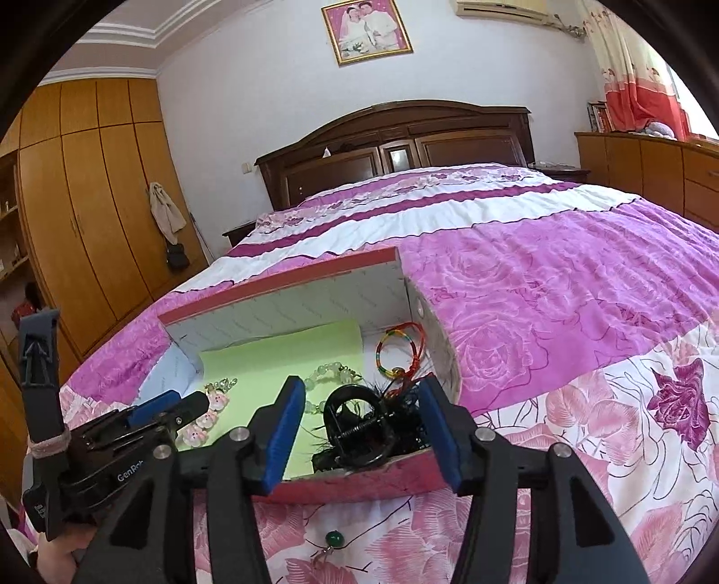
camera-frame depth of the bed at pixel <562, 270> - 0.260 metres
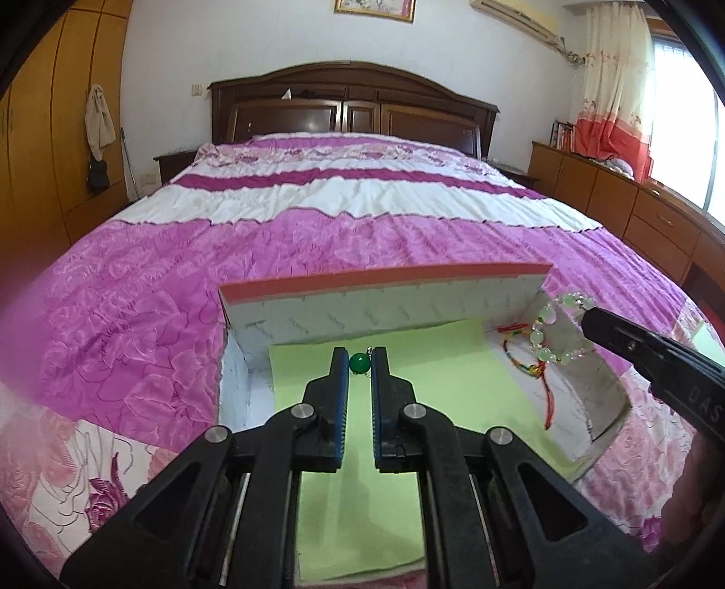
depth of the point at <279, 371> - 0.198 metres
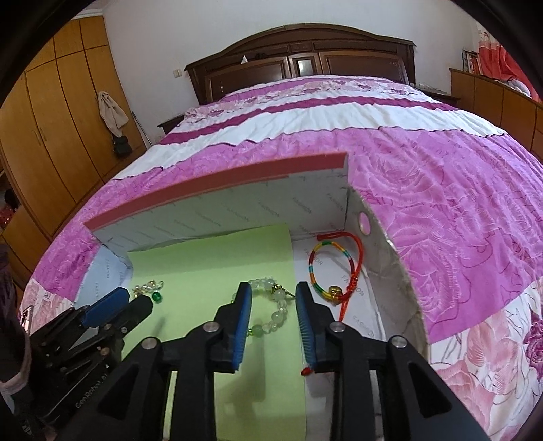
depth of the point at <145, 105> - 1.608 metres
